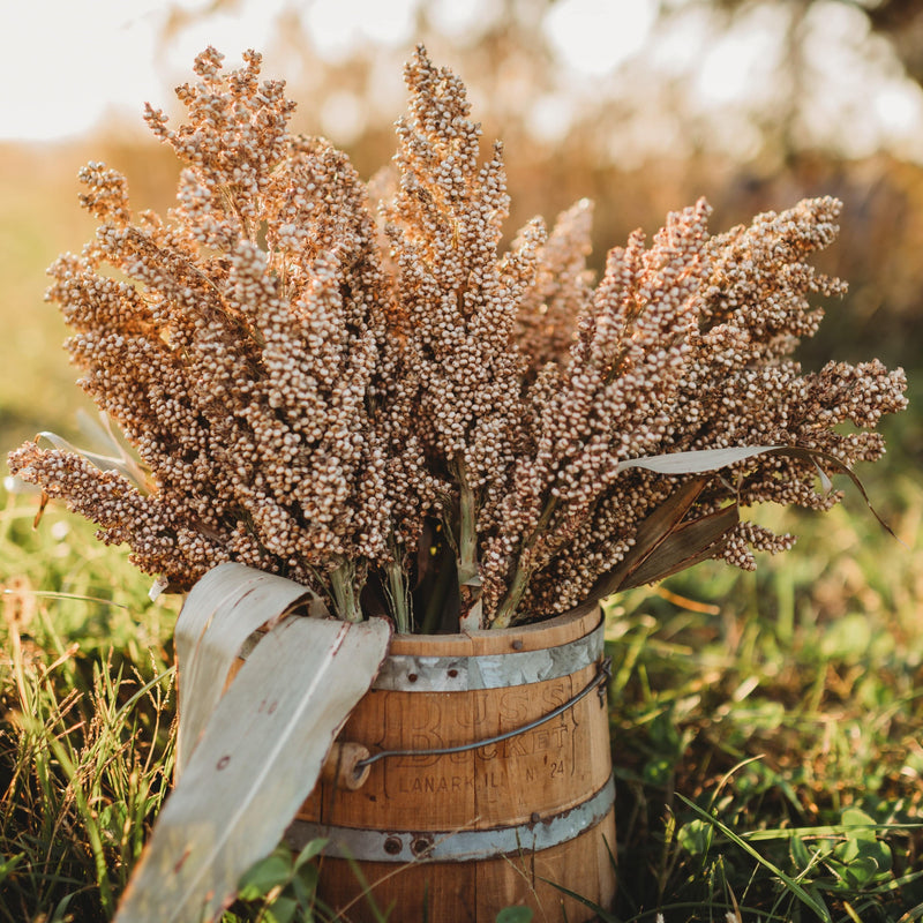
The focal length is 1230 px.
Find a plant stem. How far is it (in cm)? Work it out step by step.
Position in the image: (466, 541)
Edge pixels: (459, 455), (463, 618)
Size in the image = sqrt((463 - 459)^2 + (618 - 455)^2) = 163 px
Real size ≈ 10.3 cm
Depth = focal length * real size / size in the image = 1230 * 10.3 / 163 = 77.7 cm
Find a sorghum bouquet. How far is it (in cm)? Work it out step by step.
Position in the image: (439, 374)
Edge pixels: (72, 325), (895, 409)
Size in the image = sqrt((895 - 72)^2 + (409 - 325)^2) = 827 px
Real size ≈ 51.1 cm
Depth = focal length * real size / size in the image = 1230 * 51.1 / 827 = 76.0 cm
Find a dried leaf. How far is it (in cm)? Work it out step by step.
Position in the image: (223, 637)
Edge pixels: (177, 773), (260, 570)
Size in the image = sqrt((260 - 177)^2 + (773 - 570)^2) = 219 px
Real size ≈ 12.4 cm
Depth = focal length * real size / size in the image = 1230 * 12.4 / 219 = 69.6 cm
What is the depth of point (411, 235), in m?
0.788
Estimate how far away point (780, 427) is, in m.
0.772
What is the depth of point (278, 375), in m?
0.700
